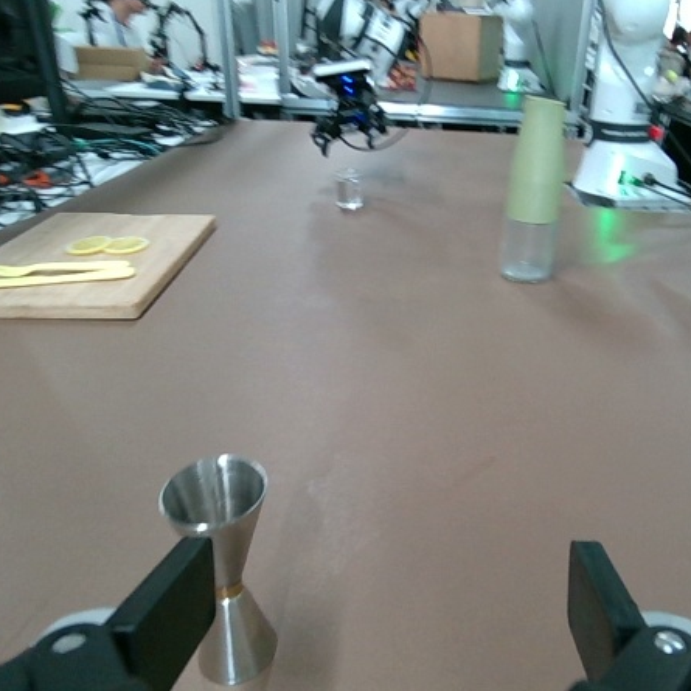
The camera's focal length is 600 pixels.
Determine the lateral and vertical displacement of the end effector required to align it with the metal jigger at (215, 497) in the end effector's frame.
Left: 97 mm, down: 35 mm

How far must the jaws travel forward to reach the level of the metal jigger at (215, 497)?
130 mm

